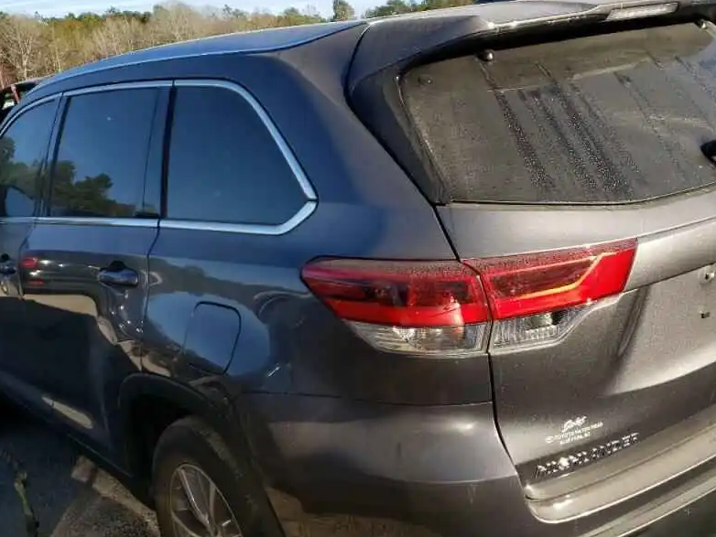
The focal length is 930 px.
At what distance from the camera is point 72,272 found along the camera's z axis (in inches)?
128

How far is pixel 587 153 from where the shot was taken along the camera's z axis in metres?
2.14

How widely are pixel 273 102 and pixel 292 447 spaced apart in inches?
34.3

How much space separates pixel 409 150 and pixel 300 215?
0.32 meters

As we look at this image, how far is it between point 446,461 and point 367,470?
0.18m

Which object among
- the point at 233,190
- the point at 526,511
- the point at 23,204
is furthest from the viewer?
the point at 23,204

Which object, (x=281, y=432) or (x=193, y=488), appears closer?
(x=281, y=432)

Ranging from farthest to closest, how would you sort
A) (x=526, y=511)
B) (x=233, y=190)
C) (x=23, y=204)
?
(x=23, y=204), (x=233, y=190), (x=526, y=511)

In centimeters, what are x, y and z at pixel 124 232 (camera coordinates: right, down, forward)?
(-73, -11, 296)

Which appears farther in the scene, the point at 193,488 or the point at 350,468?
the point at 193,488

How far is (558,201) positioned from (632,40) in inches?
27.7

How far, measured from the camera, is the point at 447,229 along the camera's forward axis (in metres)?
1.97

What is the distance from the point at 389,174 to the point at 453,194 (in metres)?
0.16

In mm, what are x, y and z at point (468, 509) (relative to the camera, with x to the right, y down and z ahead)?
(235, 512, 1944)

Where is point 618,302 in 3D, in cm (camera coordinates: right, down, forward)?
(57, 7, 201)

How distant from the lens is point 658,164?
2.19 meters

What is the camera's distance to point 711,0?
2.63 meters

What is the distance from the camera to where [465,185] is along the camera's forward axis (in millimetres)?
2037

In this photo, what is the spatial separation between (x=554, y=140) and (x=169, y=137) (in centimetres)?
125

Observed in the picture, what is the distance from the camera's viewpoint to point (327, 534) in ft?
7.09

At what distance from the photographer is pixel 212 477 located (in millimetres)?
2519

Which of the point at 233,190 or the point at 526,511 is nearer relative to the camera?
the point at 526,511

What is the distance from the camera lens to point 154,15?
2291 inches
